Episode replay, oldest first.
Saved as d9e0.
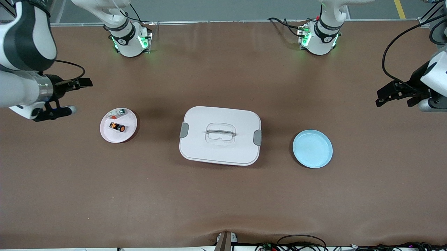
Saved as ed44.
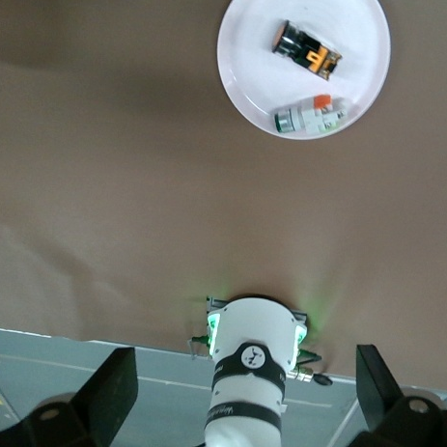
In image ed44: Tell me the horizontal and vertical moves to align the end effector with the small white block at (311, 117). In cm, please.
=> right by 6.0, up by 14.1
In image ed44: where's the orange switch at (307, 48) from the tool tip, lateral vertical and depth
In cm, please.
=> right by 5.0, up by 20.2, forward by 23.1
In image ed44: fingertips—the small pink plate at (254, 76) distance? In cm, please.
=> 33.9
